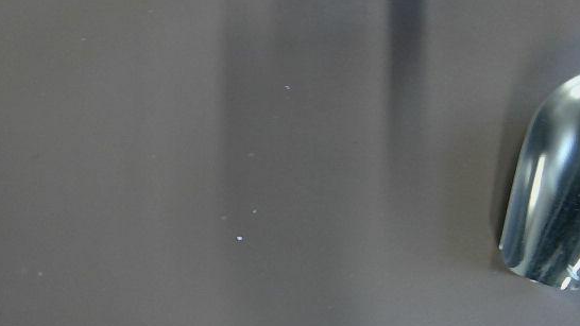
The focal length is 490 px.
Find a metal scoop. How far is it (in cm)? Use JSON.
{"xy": [563, 228], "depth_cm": 31.8}
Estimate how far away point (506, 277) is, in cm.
34.2
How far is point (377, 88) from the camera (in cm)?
35.6
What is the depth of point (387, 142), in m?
0.355
